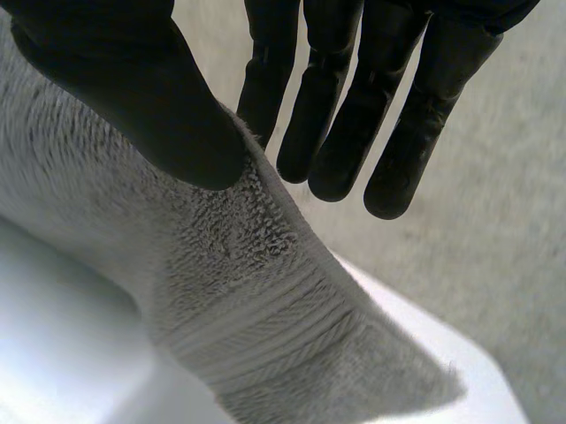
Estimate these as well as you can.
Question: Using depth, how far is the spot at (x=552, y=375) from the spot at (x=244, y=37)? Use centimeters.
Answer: 83.4 cm

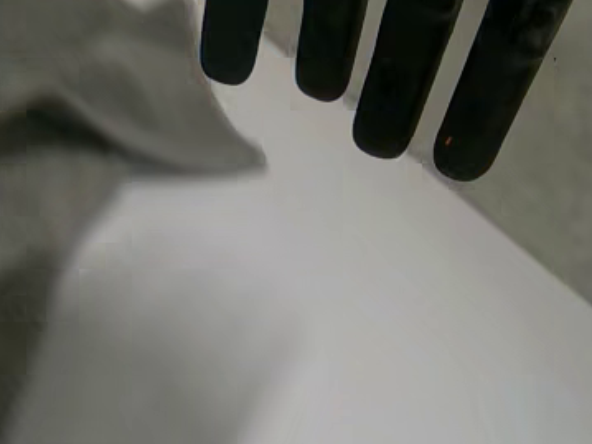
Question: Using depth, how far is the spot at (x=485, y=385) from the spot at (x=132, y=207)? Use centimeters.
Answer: 25.2 cm

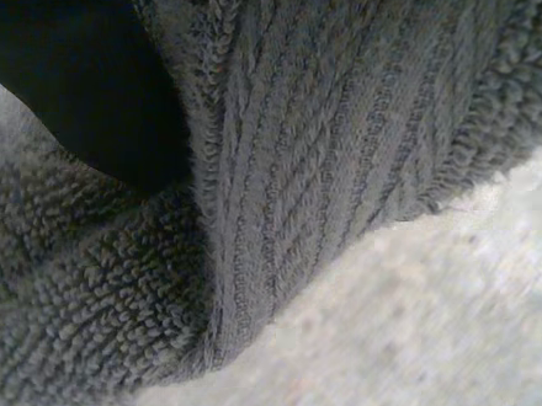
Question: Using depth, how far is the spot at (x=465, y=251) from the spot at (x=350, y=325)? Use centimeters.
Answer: 17.1 cm

